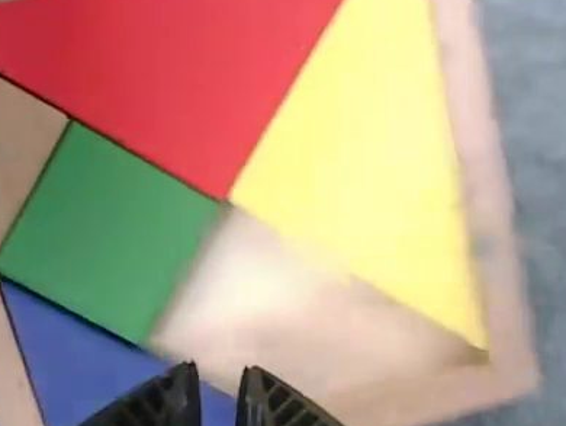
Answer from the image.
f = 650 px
dist the red triangle seen at 163,51 to the green square seen at 105,231? No need to be exact. Reply in plain English.
Straight-line distance, the red triangle seen at 163,51 to the green square seen at 105,231: 4 centimetres.
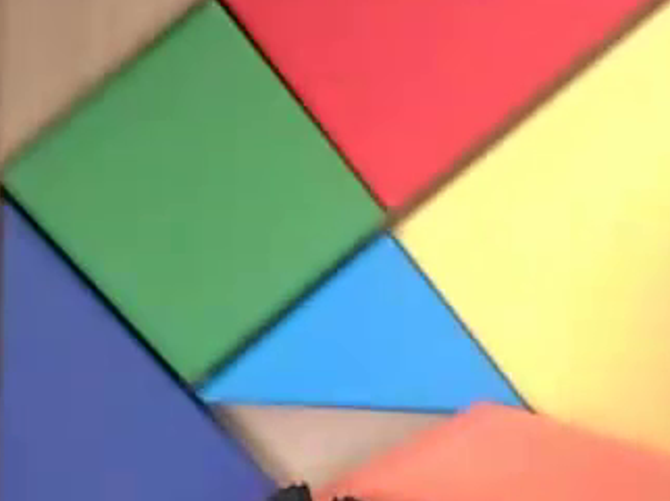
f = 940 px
dist the dark blue triangle seen at 90,423 to the green square seen at 194,186? No need to be exact. Reply in plain English.
Straight-line distance, the dark blue triangle seen at 90,423 to the green square seen at 194,186: 3 centimetres.
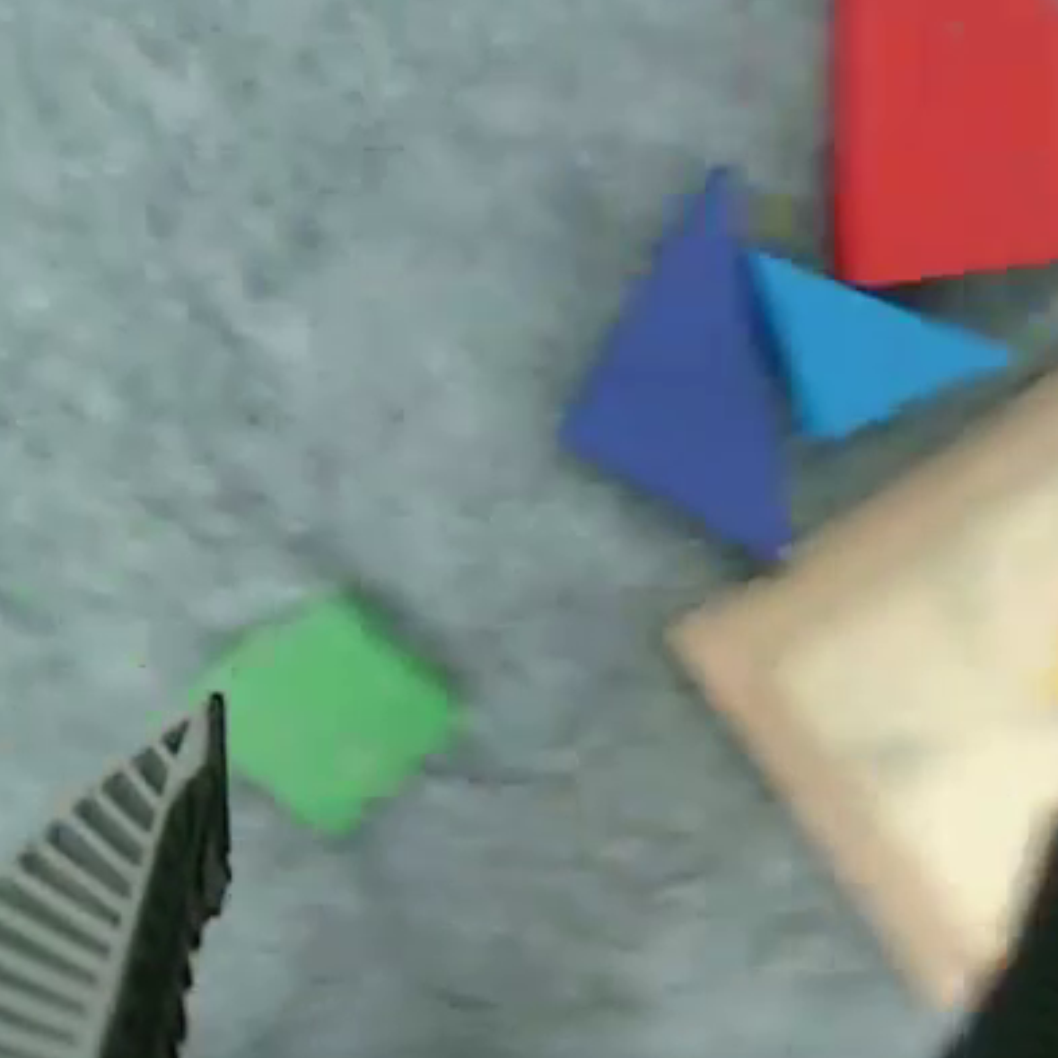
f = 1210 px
dist the green square seen at 329,712 to the little light blue triangle seen at 860,351? No need to be exact. Reply in plain English.
Straight-line distance, the green square seen at 329,712 to the little light blue triangle seen at 860,351: 11 centimetres.
